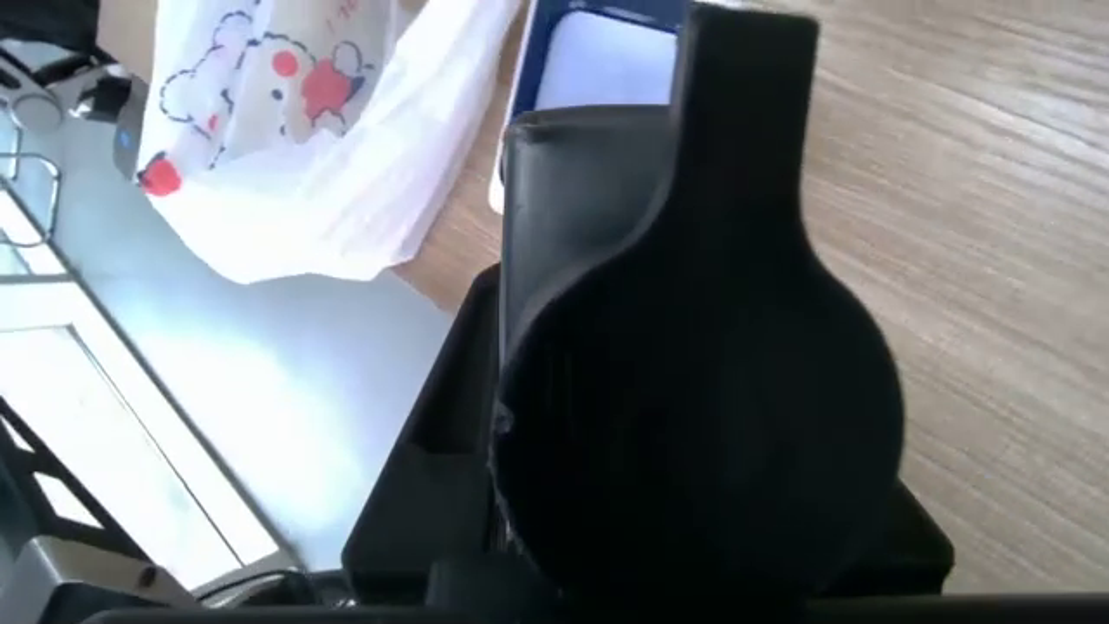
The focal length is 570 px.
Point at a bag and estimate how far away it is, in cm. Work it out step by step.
Pixel: (317, 103)
Opposite edges: (142, 141), (472, 141)
Size in the image = 472 - 142 = 330 px
Physical size ≈ 19.3 cm
Distance = focal length * physical size / size in the image = 570 * 19.3 / 330 = 33.3 cm
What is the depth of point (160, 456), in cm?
191.7
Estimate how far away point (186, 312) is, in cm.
191.5
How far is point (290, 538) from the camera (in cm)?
165.8
